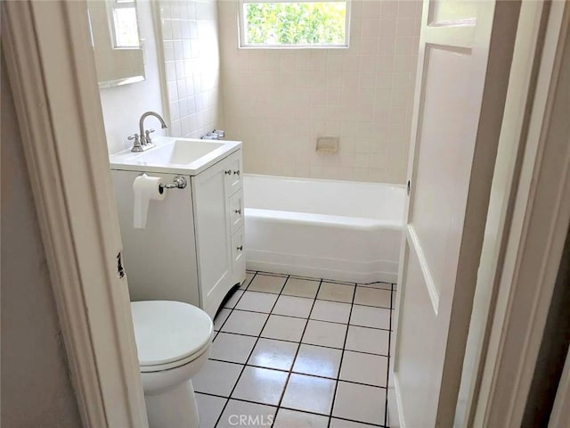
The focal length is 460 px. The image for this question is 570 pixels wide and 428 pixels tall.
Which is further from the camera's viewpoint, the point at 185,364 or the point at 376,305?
the point at 376,305

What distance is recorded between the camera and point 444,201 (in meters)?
1.04

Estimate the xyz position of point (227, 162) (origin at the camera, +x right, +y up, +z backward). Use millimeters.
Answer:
(-301, 268, -2410)

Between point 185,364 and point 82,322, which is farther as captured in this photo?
point 185,364

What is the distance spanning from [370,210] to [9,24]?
3.11 m

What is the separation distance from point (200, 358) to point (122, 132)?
1304 mm

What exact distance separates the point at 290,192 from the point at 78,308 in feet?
9.67

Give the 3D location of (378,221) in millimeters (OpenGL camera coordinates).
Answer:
(575, -47, -2844)

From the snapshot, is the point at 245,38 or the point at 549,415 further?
the point at 245,38

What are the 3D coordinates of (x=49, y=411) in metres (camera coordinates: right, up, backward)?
(-0.43, -0.36, -0.85)

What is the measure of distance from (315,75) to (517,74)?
277 centimetres

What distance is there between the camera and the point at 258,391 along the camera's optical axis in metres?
1.99

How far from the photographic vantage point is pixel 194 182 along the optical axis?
2.07m

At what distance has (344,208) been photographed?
3619mm

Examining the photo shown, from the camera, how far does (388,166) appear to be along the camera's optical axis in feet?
11.4

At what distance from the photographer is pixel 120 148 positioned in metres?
2.38

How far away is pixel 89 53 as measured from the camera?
78cm

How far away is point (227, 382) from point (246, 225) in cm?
115

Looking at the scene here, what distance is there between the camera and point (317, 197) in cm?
365

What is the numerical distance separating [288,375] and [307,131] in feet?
6.58

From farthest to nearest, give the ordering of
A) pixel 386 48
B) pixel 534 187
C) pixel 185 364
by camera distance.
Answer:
1. pixel 386 48
2. pixel 185 364
3. pixel 534 187

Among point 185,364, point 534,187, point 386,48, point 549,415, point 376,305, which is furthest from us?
point 386,48

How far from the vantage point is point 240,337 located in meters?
2.36
